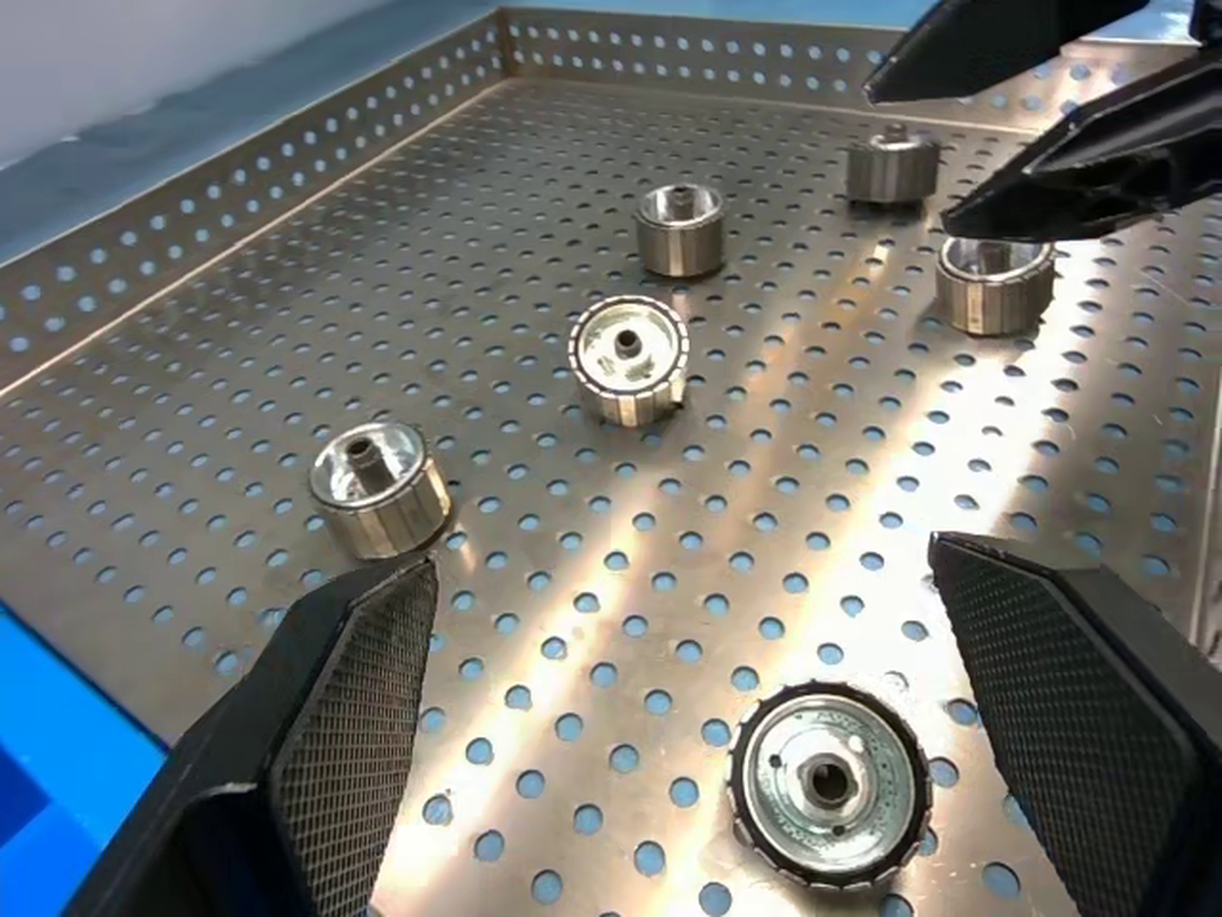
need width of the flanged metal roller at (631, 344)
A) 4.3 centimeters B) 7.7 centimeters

A

